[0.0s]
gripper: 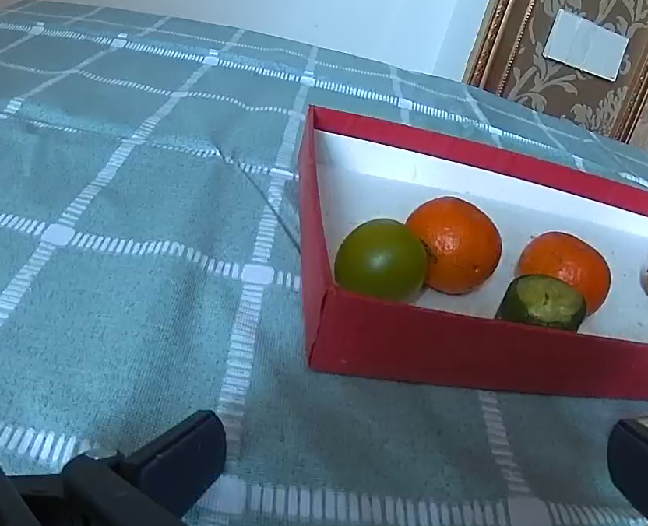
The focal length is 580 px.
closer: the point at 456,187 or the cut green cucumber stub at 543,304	the cut green cucumber stub at 543,304
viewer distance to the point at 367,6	0.853 m
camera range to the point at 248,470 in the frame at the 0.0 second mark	0.152 m
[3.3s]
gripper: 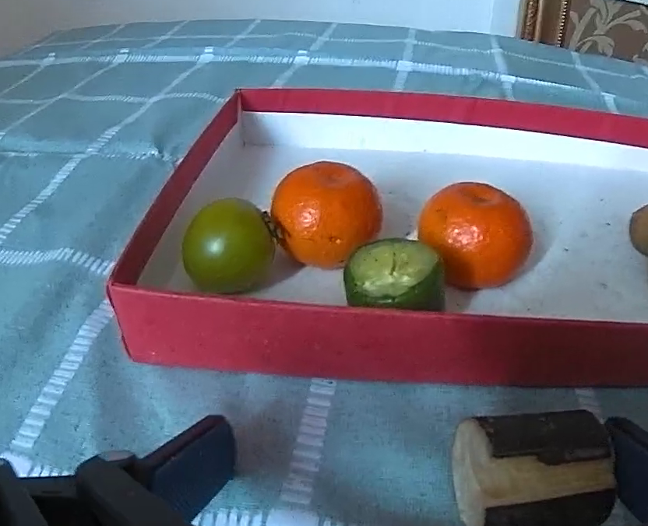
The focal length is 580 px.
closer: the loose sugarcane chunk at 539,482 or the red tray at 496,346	the loose sugarcane chunk
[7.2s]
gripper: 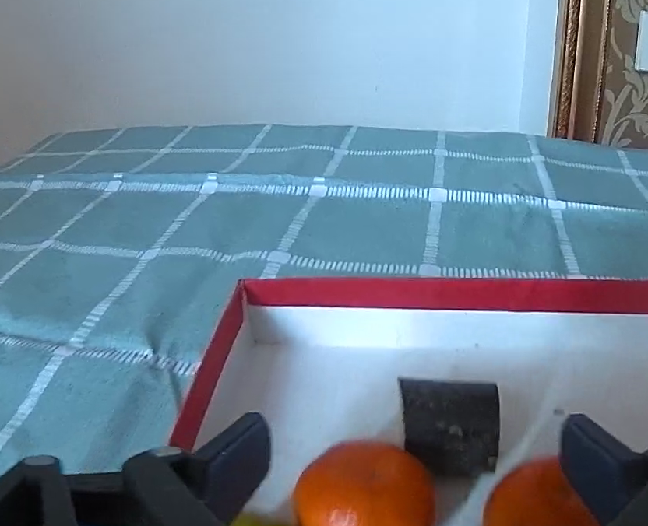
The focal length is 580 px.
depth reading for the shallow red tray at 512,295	0.254 m
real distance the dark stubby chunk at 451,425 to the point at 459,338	0.085 m
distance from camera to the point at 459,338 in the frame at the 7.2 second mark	0.259 m
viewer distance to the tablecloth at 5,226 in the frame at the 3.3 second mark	0.267 m
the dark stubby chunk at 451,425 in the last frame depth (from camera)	0.179 m
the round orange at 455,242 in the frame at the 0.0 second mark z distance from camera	0.232 m
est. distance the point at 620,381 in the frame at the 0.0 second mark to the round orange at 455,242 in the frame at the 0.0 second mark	0.088 m
